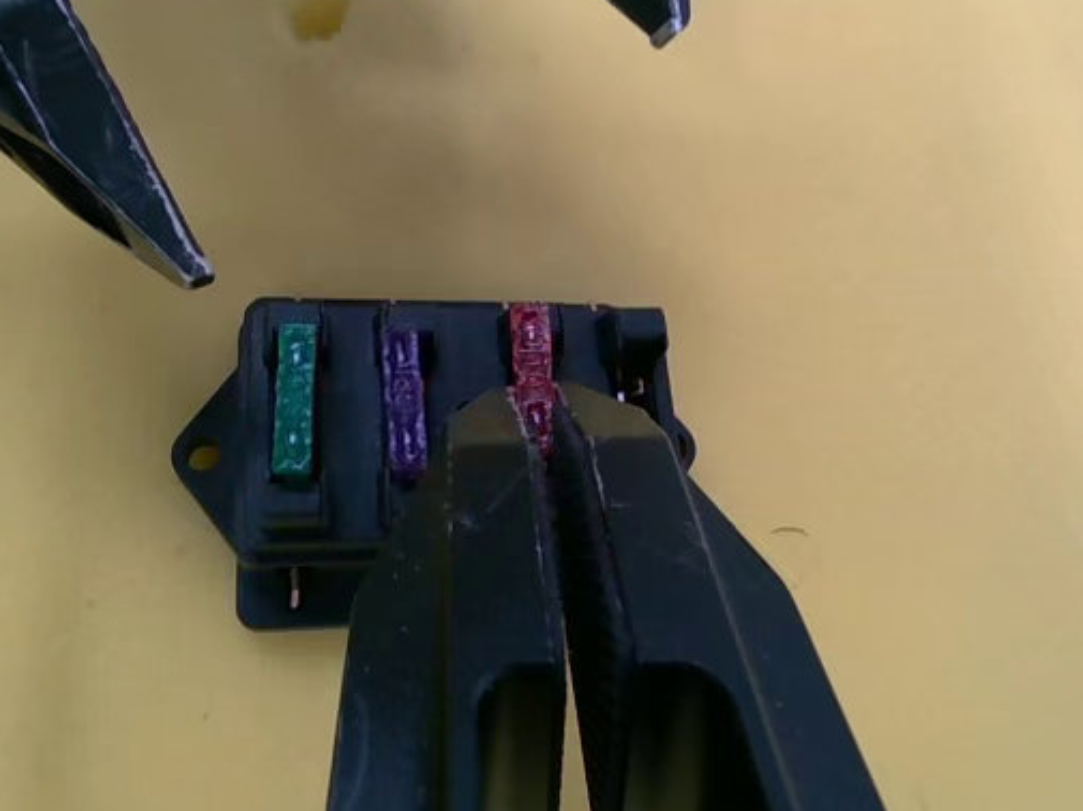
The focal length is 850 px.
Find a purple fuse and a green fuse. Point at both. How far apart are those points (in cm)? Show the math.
Purple fuse: at (406, 425), depth: about 11.3 cm
Green fuse: at (292, 440), depth: about 10.9 cm
Difference in the image plane: about 1.5 cm
Depth difference = 11.3 - 10.9 = 0.4 cm
Total distance = sqrt(difference in the image plane^2 + depth difference^2) = sqrt(1.5^2 + 0.4^2) = 1.6 cm
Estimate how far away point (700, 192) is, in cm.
16.5
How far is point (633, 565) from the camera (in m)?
0.066
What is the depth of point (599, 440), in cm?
7.9
